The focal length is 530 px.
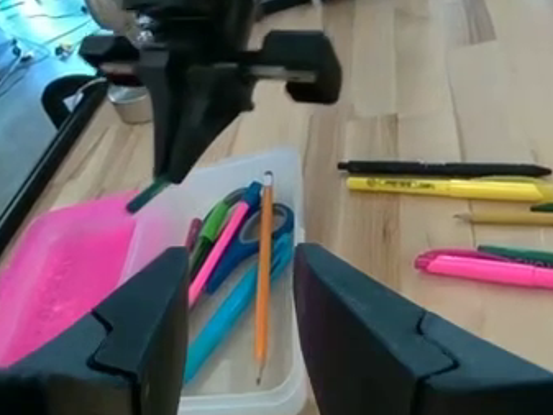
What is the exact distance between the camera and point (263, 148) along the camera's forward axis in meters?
0.504

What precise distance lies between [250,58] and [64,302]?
0.841 ft

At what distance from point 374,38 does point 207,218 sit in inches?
11.59

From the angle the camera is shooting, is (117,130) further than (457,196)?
Yes

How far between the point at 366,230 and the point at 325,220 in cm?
3.3

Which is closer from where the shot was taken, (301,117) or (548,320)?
(548,320)

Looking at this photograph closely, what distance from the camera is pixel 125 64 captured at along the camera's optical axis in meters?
0.374

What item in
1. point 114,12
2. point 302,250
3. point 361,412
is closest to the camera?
point 361,412

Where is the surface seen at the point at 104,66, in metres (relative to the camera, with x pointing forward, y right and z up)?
(0.376, -0.128, 0.105)

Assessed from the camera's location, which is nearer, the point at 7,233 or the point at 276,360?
the point at 276,360

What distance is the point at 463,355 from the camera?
0.221 feet

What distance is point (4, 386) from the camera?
3.4 centimetres

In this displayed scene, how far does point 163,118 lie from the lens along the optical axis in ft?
1.132

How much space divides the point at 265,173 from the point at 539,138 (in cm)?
19.5

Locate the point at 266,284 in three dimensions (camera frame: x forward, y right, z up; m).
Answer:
(0.356, -0.008, -0.050)

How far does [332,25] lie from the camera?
0.637 m

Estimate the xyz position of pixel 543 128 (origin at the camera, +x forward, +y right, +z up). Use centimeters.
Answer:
(40.2, 18.6, 5.6)

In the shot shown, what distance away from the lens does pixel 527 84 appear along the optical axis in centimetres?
44.4

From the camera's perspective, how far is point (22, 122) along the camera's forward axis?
313.7 cm

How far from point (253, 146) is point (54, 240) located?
8.34 inches

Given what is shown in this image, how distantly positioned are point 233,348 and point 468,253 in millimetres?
155

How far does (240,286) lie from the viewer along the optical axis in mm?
366

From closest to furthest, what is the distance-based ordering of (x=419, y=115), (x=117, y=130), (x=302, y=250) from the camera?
(x=302, y=250)
(x=419, y=115)
(x=117, y=130)
